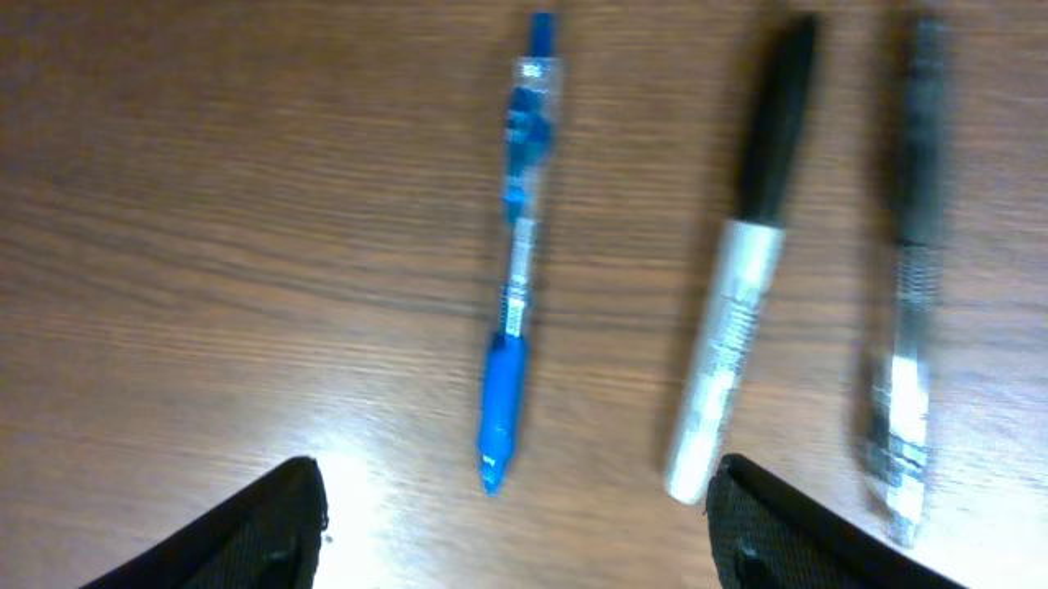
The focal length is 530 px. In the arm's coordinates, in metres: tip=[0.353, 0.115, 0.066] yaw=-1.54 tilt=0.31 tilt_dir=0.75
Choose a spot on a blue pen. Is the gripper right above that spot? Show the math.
Blue pen: at (536, 67)
Where the gripper would land: (570, 353)
Offset right in the picture ≈ -0.010 m
Offset up in the picture ≈ 0.081 m
Picture right, in the arm's axes = (cos(yaw), sin(yaw)) = (cos(-1.54), sin(-1.54)) = (0.031, -1.000)
Picture up, in the arm's axes = (-sin(yaw), cos(yaw)) = (1.000, 0.031)
Move = offset right × picture right + offset up × picture up = -0.010 × (0.031, -1.000) + 0.081 × (1.000, 0.031) = (0.081, 0.013) m
Target = tip + move = (0.353, 0.115) + (0.081, 0.013) = (0.434, 0.128) m
Distance to move = √(0.081² + 0.013²) = 0.082 m
Lined up (within 0.02 m)? 0.082 ≥ 0.02, so no
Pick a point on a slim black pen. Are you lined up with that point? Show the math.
Slim black pen: at (750, 242)
Where the gripper would land: (570, 353)
Offset right in the picture ≈ 0.047 m
Offset up in the picture ≈ 0.038 m
Picture right, in the arm's axes = (cos(yaw), sin(yaw)) = (cos(-1.54), sin(-1.54)) = (0.031, -1.000)
Picture up, in the arm's axes = (-sin(yaw), cos(yaw)) = (1.000, 0.031)
Move = offset right × picture right + offset up × picture up = 0.047 × (0.031, -1.000) + 0.038 × (1.000, 0.031) = (0.039, -0.046) m
Target = tip + move = (0.353, 0.115) + (0.039, -0.046) = (0.392, 0.069) m
Distance to move = √(0.039² + (-0.046)²) = 0.060 m
Lined up (within 0.02 m)? 0.060 ≥ 0.02, so no
